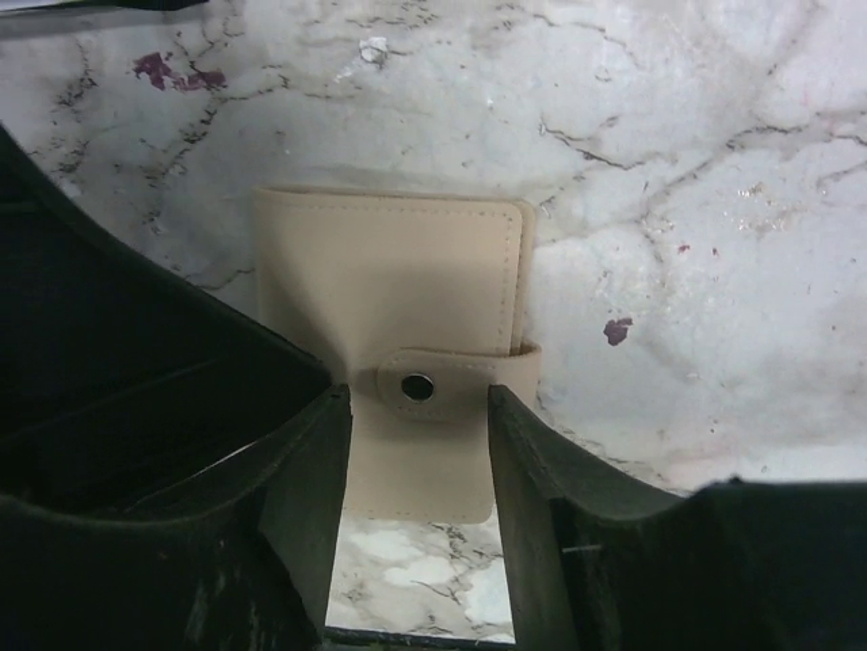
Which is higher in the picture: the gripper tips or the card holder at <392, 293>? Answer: the card holder at <392, 293>
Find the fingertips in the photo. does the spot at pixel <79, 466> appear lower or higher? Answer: lower
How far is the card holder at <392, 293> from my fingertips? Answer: 3.0 centimetres
